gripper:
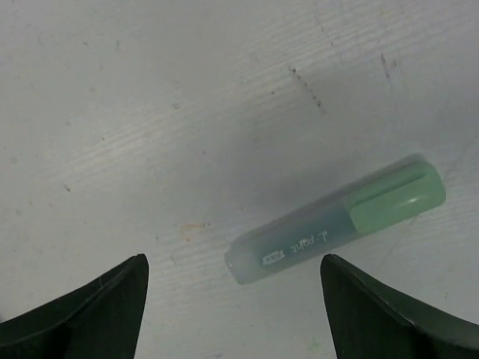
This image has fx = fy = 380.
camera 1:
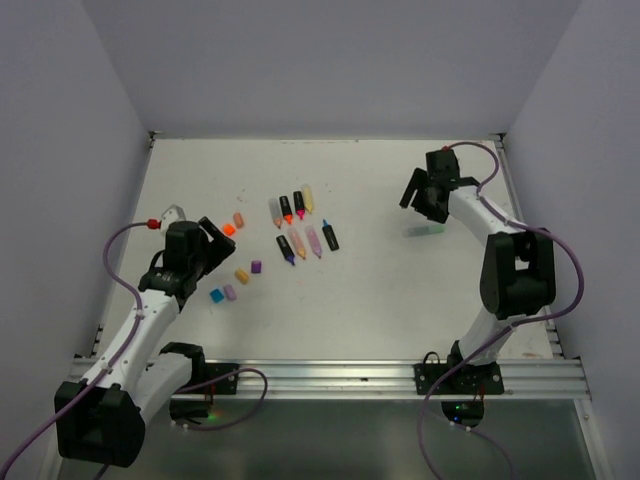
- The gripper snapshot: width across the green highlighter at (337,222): 3 centimeters
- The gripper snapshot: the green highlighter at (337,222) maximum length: 12 centimeters
